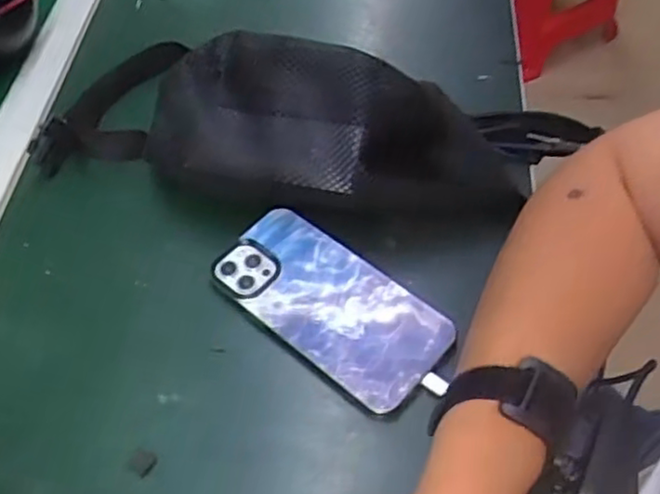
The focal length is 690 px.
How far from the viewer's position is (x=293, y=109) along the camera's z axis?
46.1cm

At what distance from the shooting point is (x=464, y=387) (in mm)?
348

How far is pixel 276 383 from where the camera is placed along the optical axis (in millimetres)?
428

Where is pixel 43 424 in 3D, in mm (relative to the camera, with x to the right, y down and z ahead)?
(-174, 108, 419)

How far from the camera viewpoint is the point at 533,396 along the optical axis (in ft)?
1.081

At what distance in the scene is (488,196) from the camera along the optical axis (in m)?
0.456

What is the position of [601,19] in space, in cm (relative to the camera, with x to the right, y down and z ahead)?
(63.3, -52.9, 160.4)

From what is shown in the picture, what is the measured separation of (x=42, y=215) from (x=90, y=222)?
1.45 inches

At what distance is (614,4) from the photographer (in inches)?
63.50

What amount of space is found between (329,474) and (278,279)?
0.430 ft

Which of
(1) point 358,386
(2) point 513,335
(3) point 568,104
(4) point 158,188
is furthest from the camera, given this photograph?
(3) point 568,104

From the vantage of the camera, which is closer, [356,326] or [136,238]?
[356,326]

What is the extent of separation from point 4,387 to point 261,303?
0.565 ft

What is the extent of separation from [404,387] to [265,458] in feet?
0.305

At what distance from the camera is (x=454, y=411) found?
0.339m

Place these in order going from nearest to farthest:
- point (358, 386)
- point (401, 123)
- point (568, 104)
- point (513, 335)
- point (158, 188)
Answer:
point (513, 335) → point (358, 386) → point (401, 123) → point (158, 188) → point (568, 104)

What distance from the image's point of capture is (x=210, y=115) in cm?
47.3

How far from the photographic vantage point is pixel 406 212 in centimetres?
46.6

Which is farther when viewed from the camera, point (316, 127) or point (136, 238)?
point (136, 238)

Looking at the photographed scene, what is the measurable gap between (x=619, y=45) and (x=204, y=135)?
1.412 m

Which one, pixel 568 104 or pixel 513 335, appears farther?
pixel 568 104

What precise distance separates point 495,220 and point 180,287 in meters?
0.220

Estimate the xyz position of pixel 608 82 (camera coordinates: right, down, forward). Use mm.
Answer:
(618, -366, 1530)
